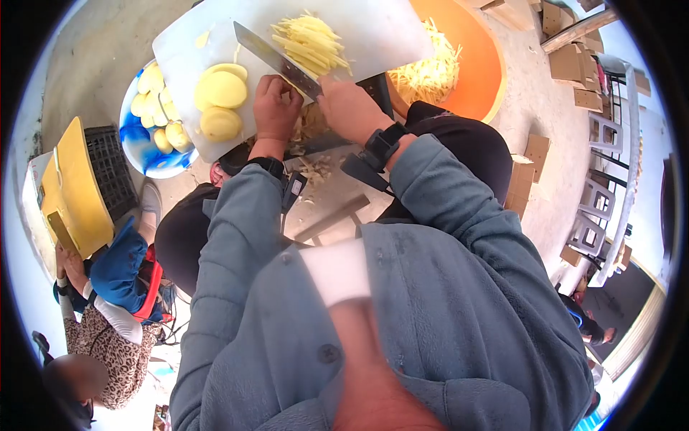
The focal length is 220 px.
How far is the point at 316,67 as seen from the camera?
347 millimetres

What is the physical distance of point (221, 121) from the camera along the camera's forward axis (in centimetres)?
34.1

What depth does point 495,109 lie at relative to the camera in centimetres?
53.4

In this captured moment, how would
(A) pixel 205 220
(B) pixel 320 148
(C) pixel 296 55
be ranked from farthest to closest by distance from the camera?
(B) pixel 320 148 > (C) pixel 296 55 > (A) pixel 205 220

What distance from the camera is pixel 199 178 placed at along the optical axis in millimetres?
630

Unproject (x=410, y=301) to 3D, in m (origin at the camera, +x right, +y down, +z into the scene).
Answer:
(0.053, 0.069, 0.150)

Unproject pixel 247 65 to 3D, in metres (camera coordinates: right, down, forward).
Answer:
(-0.178, -0.273, 0.324)

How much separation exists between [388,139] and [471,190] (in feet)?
0.405

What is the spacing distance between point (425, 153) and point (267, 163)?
0.224 m

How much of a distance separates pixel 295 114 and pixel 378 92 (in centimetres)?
18.3

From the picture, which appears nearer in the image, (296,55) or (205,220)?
(205,220)

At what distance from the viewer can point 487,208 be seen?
0.227 metres

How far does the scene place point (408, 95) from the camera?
646 millimetres

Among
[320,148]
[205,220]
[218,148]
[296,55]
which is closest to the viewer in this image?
[205,220]

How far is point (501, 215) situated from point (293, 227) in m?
0.648

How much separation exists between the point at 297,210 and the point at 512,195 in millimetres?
856

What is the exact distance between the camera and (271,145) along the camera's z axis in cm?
33.5

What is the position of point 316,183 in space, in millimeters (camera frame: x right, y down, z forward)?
(-82, -85, 716)

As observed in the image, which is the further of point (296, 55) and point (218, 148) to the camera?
point (218, 148)

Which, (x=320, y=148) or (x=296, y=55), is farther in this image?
(x=320, y=148)

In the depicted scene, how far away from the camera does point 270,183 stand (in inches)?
11.78

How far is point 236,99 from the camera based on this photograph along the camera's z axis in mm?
330

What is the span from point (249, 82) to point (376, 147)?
27.6cm
